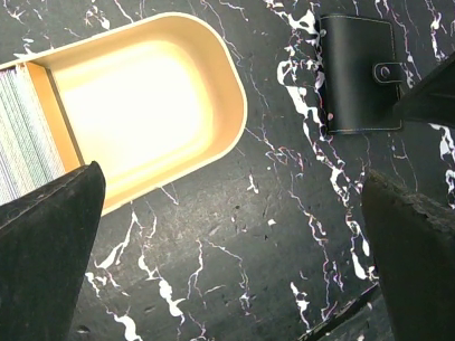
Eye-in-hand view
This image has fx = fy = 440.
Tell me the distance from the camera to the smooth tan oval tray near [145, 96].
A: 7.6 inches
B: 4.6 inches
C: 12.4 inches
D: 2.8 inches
C
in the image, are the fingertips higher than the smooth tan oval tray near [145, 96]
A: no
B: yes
A
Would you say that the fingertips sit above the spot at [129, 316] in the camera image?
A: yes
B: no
A
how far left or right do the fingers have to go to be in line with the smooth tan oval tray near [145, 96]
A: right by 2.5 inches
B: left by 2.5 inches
B
